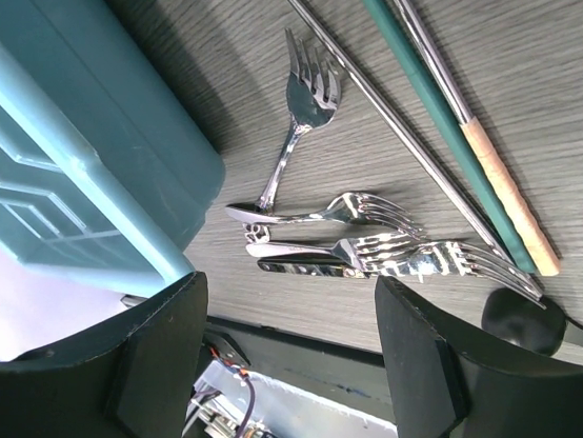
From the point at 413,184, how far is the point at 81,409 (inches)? 7 in
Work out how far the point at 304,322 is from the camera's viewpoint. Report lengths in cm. 38 cm
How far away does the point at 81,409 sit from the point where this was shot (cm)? 6 cm
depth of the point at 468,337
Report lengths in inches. 3 in
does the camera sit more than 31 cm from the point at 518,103 no
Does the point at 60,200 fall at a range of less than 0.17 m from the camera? no
